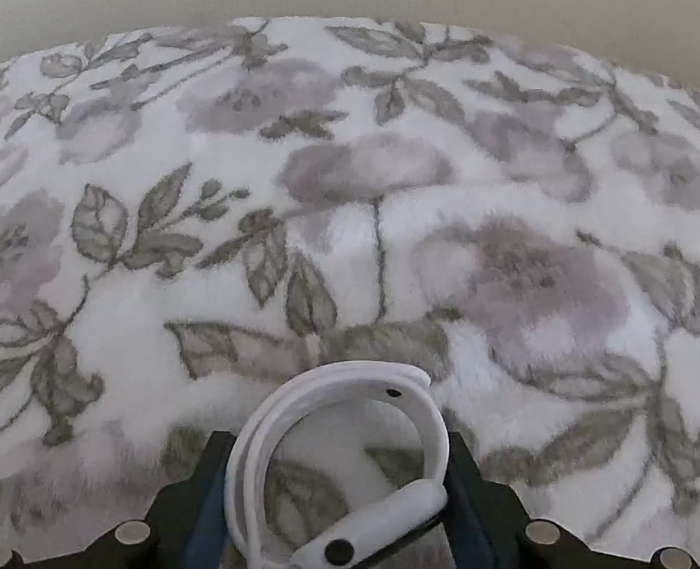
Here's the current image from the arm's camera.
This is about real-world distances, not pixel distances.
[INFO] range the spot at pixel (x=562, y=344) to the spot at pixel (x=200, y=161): 6 inches.
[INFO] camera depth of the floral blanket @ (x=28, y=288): 6 inches.
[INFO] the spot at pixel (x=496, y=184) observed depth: 7 inches.
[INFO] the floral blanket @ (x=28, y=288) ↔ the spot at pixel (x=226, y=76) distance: 6 inches.
